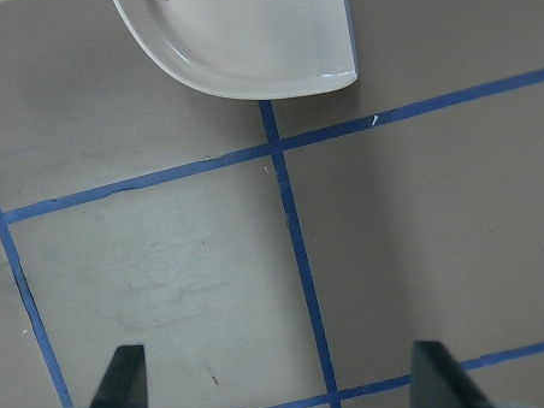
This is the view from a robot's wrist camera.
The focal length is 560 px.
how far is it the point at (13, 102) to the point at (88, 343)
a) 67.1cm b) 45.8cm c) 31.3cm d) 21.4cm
d
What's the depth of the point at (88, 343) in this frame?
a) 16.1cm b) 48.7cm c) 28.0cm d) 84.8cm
b
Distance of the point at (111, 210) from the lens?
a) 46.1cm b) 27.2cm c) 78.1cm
a
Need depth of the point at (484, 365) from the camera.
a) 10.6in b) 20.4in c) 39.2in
b
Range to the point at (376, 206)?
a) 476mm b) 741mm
a
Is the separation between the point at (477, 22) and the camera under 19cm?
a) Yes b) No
b
